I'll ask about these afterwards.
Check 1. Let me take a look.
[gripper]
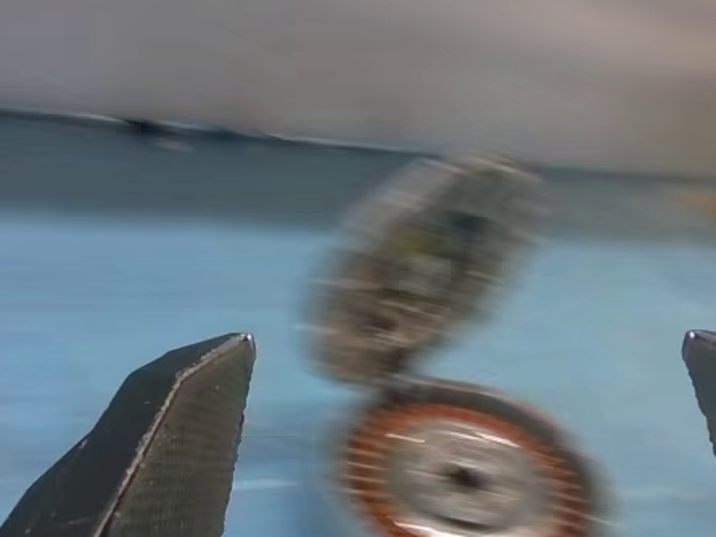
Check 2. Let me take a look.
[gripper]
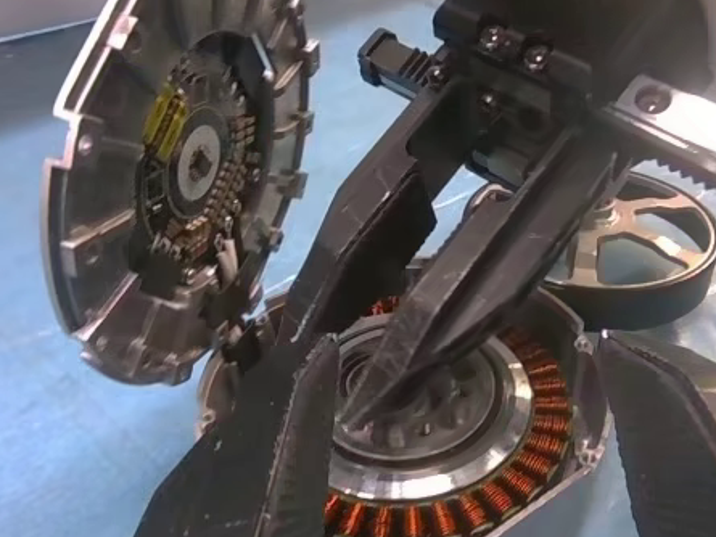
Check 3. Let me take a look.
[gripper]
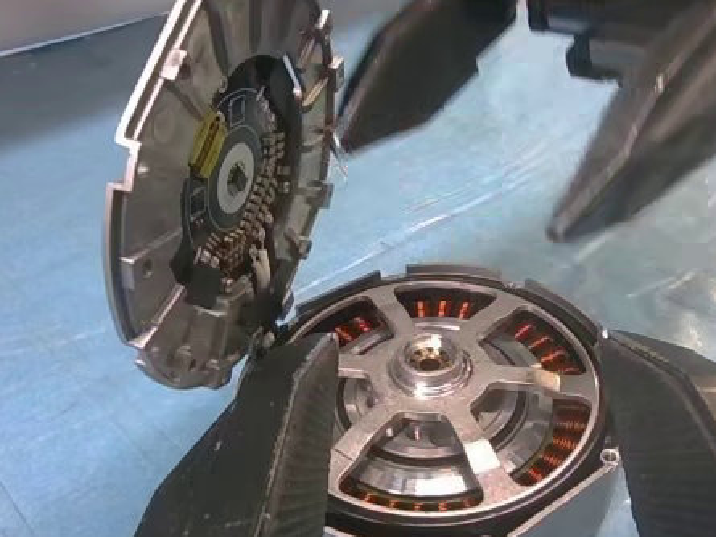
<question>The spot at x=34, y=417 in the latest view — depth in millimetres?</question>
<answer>Somewhere near 208mm.</answer>
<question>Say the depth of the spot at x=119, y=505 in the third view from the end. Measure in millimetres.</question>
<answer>I'd say 63mm.</answer>
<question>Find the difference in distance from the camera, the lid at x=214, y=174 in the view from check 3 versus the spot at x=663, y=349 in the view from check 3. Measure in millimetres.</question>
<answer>46mm farther.</answer>
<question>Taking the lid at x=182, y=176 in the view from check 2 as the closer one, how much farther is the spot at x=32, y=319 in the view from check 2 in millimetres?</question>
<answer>My estimate is 111mm.</answer>
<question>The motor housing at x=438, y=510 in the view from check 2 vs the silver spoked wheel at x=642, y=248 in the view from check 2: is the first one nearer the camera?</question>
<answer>Yes.</answer>
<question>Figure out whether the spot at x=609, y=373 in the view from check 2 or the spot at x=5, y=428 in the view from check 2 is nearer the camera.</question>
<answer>The spot at x=609, y=373 in the view from check 2 is in front.</answer>
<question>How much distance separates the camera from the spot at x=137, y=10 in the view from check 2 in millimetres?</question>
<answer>97mm or so.</answer>
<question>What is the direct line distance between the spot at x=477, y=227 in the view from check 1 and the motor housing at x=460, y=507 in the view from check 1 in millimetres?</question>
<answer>About 82mm apart.</answer>
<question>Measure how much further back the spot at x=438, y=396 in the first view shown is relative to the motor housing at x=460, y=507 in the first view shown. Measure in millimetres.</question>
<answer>Close to 34mm.</answer>
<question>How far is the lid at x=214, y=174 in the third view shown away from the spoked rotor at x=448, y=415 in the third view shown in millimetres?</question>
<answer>Straight line: 73mm.</answer>
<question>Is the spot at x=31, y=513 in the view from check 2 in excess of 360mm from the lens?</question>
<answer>No.</answer>
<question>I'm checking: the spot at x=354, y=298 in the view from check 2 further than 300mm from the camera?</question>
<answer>No.</answer>
